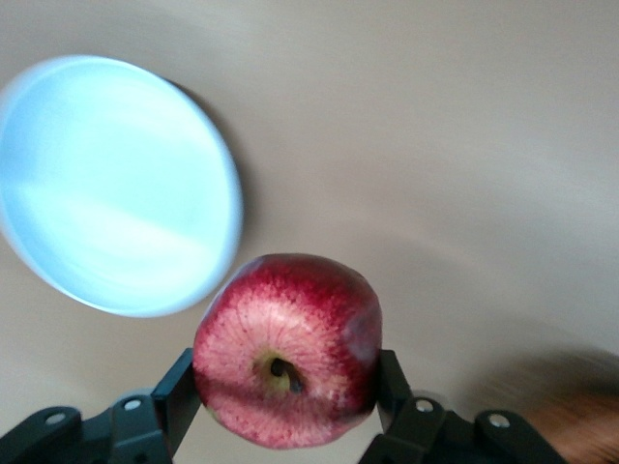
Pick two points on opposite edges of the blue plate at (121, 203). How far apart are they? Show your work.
Real size ~ 19.7 cm
Opposite edges: (120, 62), (120, 313)
Size in the image = 313 - 62 = 251 px
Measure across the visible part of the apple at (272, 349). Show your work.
Real size ~ 6.8 cm
Opposite edges: (195, 341), (377, 360)
Size in the image = sqrt((377 - 195)**2 + (360 - 341)**2) = 183 px
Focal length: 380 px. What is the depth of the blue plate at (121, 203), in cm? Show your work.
Depth = focal length * real size / size in the image = 380 * 19.7 / 251 = 29.8 cm
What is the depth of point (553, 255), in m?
0.285
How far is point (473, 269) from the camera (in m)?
0.295
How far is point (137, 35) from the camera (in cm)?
26.9
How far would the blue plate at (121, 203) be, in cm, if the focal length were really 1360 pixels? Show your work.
Depth = focal length * real size / size in the image = 1360 * 19.7 / 251 = 106.7 cm
